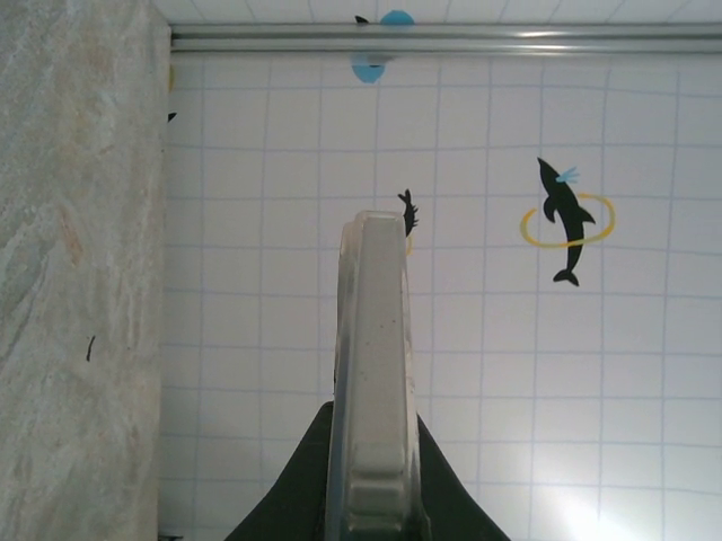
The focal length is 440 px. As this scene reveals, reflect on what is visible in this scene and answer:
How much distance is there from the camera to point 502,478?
25.43 inches

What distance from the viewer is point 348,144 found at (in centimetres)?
64.7

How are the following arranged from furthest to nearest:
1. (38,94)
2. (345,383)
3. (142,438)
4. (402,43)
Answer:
(402,43) → (142,438) → (38,94) → (345,383)

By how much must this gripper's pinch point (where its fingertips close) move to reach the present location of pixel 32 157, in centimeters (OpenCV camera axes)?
(-26.5, -12.6, 25.7)

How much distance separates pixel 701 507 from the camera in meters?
0.640

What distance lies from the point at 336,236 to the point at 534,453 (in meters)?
0.431

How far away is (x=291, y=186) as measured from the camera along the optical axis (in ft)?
2.131

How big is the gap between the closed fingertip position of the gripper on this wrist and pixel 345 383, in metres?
0.030

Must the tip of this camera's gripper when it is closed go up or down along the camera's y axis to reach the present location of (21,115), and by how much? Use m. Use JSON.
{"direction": "up", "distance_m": 0.156}

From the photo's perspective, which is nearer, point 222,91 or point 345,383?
point 345,383

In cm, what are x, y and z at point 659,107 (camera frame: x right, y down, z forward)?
(43.4, -23.9, 63.2)

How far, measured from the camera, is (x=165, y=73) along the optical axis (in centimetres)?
57.1

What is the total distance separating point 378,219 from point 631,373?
690 millimetres

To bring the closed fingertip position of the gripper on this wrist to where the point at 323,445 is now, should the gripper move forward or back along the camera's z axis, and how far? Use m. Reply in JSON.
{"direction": "back", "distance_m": 0.023}

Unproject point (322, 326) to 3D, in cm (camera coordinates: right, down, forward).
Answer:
(-5.5, 7.8, 64.9)

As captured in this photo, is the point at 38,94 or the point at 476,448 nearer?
the point at 38,94

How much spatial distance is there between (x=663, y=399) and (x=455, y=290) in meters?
0.345

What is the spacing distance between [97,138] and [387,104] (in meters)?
0.384

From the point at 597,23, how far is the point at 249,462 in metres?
0.793

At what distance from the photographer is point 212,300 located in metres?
0.652

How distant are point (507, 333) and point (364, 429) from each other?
2.037 feet

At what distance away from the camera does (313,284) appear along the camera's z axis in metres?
0.649

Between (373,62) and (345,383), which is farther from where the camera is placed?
(373,62)

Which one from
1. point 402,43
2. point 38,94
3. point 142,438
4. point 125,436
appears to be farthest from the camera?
point 402,43

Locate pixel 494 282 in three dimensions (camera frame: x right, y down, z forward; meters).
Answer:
(0.196, 0.014, 0.644)

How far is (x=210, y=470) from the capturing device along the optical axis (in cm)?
65.0

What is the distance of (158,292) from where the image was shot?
569mm
